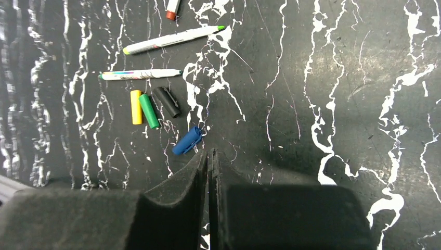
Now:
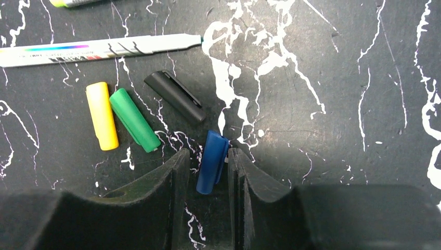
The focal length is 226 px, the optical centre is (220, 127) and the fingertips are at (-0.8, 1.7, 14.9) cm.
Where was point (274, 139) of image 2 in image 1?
[215, 133]
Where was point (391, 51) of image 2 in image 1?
[287, 85]
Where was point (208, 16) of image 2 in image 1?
[187, 60]
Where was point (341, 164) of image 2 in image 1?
[255, 157]
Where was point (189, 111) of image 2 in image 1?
[170, 109]
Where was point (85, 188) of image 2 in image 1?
[126, 144]
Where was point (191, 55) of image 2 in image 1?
[177, 79]
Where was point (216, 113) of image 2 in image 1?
[186, 113]
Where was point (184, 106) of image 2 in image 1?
[168, 106]
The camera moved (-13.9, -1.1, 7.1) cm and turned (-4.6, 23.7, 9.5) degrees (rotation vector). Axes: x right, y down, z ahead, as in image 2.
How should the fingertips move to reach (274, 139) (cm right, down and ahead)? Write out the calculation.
Same point in image 1: (215, 133)
Lens distortion: small
Corrected for the turn = (215, 133) rotated by (4.6, -23.7, -9.5) degrees = (115, 124)
Disparity in x = 115 − 274 = -159 px
Pixels from centre = 115 − 220 = -105 px
Depth = (focal length × move right − pixels from centre × move ahead) ÷ disparity = (226 × (-13.9) − (-105) × 7.1) ÷ (-159) = (-3141.4 − (-745.5)) ÷ (-159) = -2395.9 ÷ (-159) = 15.1 cm
Right of the camera = (x − centre x) × depth ÷ focal length = (274 − 220) × 15.1 ÷ 226 = 3.6 cm
Down from the camera = (y − centre y) × depth ÷ focal length = (139 − 127) × 15.1 ÷ 226 = 0.8 cm
Offset = (right, down, depth) − fingertips = (3.6, 0.8, 15.1) − (-0.8, 1.7, 14.9) = (4.4, -0.9, 0.2) cm
If I closed now, would that point be between the fingertips? maybe
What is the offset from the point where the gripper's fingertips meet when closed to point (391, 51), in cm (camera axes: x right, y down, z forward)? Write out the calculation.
Same point in image 1: (287, 85)
Lens distortion: small
Corrected for the turn = (287, 85) rotated by (4.6, -23.7, -9.5) degrees = (183, 64)
Disparity in x = 183 − 391 = -208 px
Pixels from centre = 183 − 220 = -37 px
Depth = (focal length × move right − pixels from centre × move ahead) ÷ disparity = (226 × (-13.9) − (-37) × 7.1) ÷ (-208) = (-3141.4 − (-262.7)) ÷ (-208) = -2878.7 ÷ (-208) = 13.8 cm
Right of the camera ≈ 10.6 cm
Down from the camera ≈ -4.7 cm
Offset = (right, down, depth) − fingertips = (10.6, -4.7, 13.8) − (-0.8, 1.7, 14.9) = (11.4, -6.4, -1.1) cm
If I closed now, would that point be between the fingertips? no
